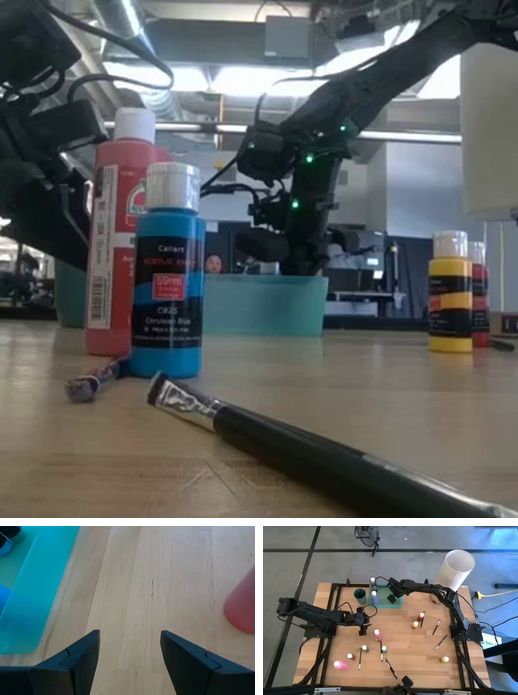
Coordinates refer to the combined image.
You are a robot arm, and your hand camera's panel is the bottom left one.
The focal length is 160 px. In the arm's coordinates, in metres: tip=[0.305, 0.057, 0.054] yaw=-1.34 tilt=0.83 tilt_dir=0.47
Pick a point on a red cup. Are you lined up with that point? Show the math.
Red cup: at (249, 605)
Going straight down, the gripper lands at: (140, 652)
Error right in the image ~ 0.091 m
Error up in the image ~ 0.026 m
Image right, in the arm's axes = (cos(yaw), sin(yaw)) = (cos(-1.34), sin(-1.34)) = (0.229, -0.973)
Image up, in the arm's axes = (-sin(yaw), cos(yaw)) = (0.973, 0.229)
Move = error right * image right + error up * image up = 0.091 * (0.229, -0.973) + 0.026 * (0.973, 0.229) = (0.046, -0.083) m
Target = tip + move = (0.305, 0.057) + (0.046, -0.083) = (0.351, -0.026) m
Distance to move = sqrt(0.046**2 + (-0.083)**2) = 0.095 m
Lined up (within 0.02 m)? 0.095 >= 0.02, so no
